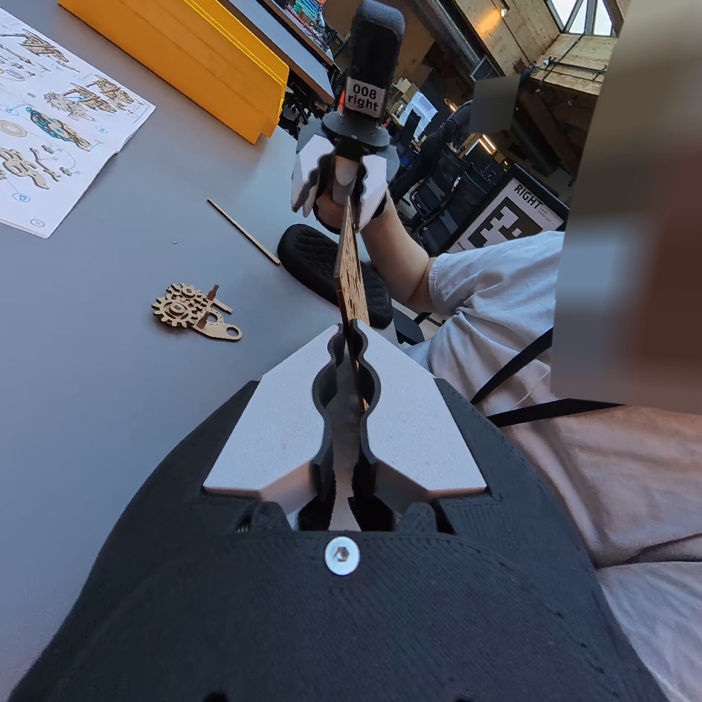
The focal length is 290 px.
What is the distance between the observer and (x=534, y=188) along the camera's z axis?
0.81 m

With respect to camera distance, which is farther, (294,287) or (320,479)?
(294,287)

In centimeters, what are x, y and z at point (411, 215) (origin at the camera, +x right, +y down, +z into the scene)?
(96.1, -214.5, 467.6)

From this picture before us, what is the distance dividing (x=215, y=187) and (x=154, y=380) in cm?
28.3

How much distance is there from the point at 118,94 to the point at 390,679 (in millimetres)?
540

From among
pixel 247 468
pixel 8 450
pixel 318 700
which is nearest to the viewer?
pixel 318 700

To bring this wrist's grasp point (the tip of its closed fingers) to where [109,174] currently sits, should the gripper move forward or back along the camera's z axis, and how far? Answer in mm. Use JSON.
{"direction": "forward", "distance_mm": 114}

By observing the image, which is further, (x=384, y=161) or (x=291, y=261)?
(x=291, y=261)

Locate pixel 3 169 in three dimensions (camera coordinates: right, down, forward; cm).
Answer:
(-24.4, -12.8, 20.7)

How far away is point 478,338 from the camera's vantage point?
1.217 ft

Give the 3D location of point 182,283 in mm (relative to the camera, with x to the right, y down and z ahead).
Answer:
(-135, -54, 237)

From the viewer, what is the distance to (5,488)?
126 millimetres

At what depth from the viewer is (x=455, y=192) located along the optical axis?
2418 millimetres

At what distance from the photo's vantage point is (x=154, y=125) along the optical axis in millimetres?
358

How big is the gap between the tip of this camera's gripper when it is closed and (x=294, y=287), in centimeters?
21.4

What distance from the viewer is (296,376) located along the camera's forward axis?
97 mm

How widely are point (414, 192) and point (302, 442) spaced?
4.02 m

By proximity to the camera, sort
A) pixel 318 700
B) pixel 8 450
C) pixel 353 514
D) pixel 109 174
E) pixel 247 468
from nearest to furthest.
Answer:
1. pixel 318 700
2. pixel 247 468
3. pixel 8 450
4. pixel 353 514
5. pixel 109 174

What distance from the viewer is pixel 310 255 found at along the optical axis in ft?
1.24

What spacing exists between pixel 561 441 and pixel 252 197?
46.4 centimetres

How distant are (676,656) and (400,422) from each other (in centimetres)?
29.7

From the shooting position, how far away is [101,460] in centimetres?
15.0

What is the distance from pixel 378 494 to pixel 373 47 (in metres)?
0.35

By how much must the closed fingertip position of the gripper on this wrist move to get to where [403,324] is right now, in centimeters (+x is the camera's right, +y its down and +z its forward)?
(13.7, -5.6, 61.3)

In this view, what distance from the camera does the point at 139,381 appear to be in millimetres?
183

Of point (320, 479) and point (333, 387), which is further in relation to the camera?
point (333, 387)

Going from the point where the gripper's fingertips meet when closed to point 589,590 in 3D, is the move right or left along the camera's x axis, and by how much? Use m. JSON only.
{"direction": "right", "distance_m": 0.040}
